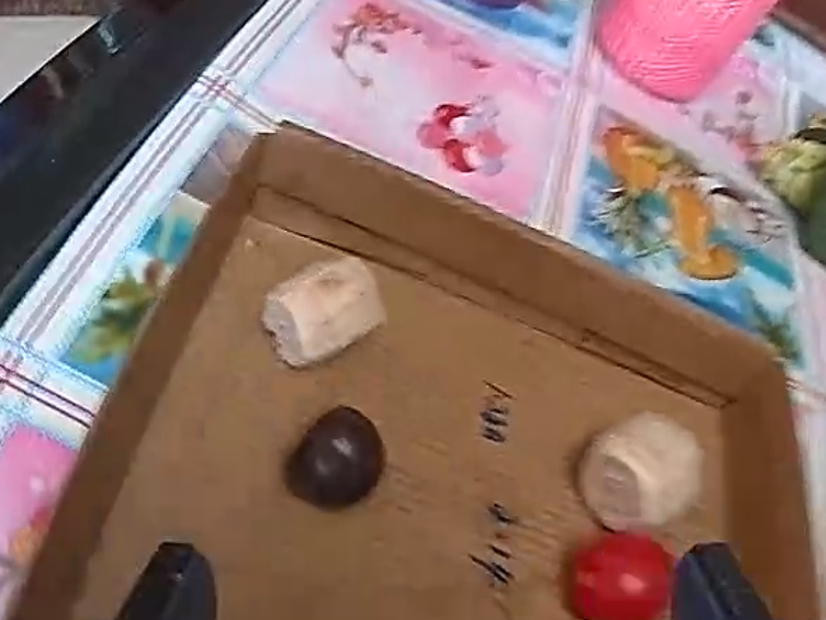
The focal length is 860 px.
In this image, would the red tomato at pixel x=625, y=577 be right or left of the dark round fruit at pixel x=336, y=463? right
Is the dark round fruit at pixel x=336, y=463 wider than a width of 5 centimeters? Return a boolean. False
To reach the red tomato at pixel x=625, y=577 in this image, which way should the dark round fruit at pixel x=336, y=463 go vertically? down
